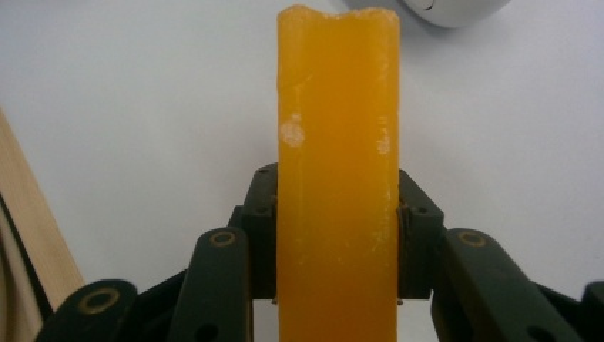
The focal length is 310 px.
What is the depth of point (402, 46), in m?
0.221
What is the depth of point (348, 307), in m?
0.078
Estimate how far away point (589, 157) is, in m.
0.207
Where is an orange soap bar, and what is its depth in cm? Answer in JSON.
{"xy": [338, 49], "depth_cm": 7.7}
